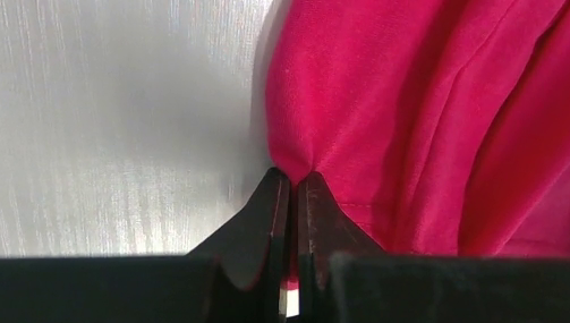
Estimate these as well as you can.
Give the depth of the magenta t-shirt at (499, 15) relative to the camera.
137 mm
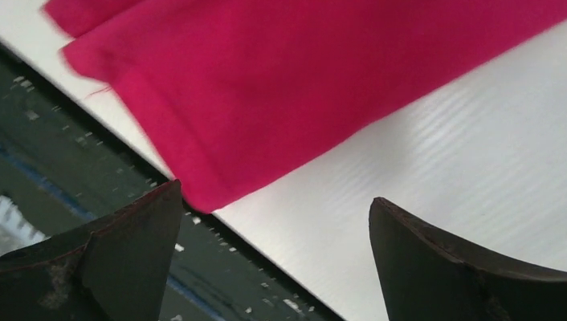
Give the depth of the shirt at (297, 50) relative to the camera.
171 mm
